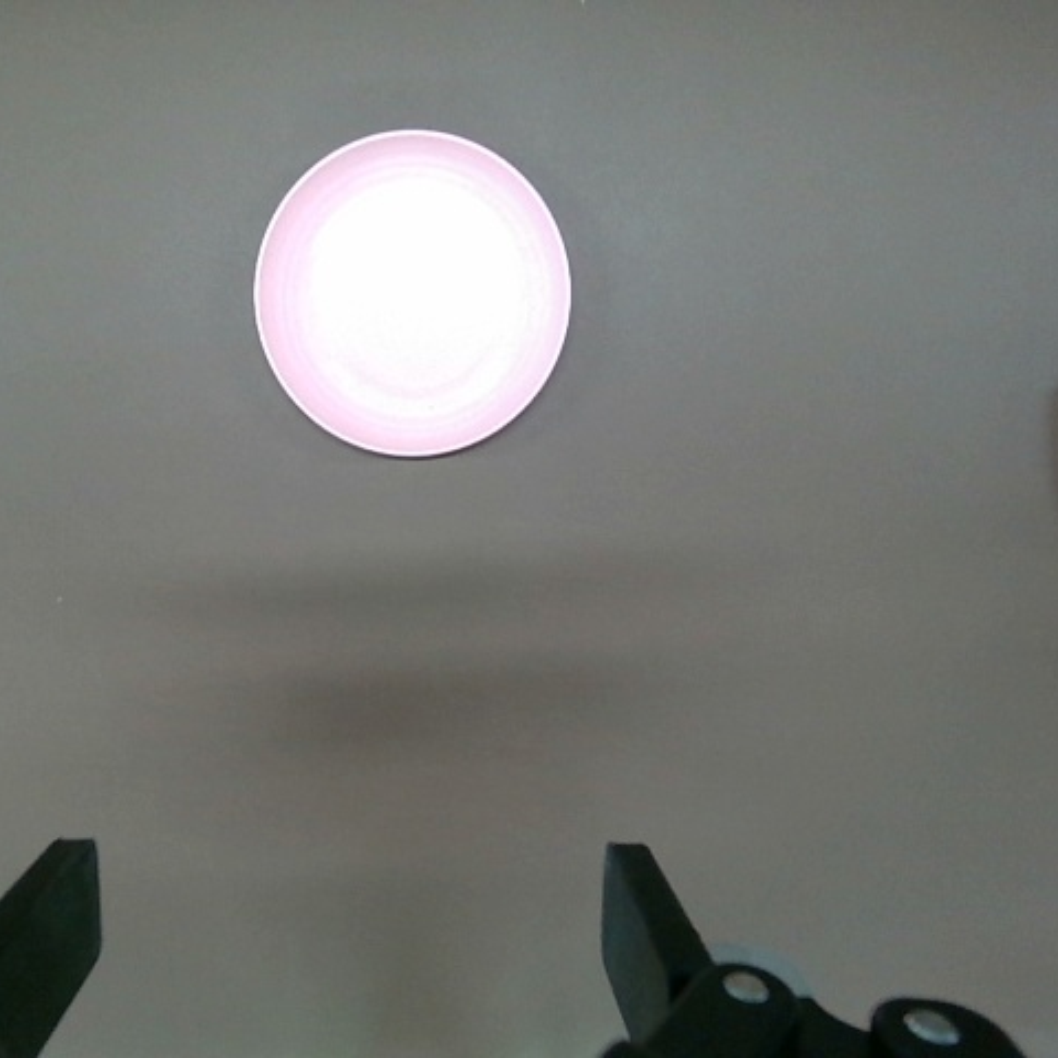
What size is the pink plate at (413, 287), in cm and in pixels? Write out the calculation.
True size ≈ 20.1 cm
Edges: (413, 131), (413, 455)
Apparent size = 455 - 131 = 324 px
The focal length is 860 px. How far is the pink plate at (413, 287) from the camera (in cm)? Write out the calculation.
Distance = focal length · true size / apparent size = 860 · 20.1 / 324 = 53.4 cm
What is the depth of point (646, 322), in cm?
55.2
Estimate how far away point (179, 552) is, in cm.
59.2
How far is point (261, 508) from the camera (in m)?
0.584
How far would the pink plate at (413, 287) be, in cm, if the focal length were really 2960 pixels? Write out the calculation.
Distance = focal length · true size / apparent size = 2960 · 20.1 / 324 = 183.6 cm
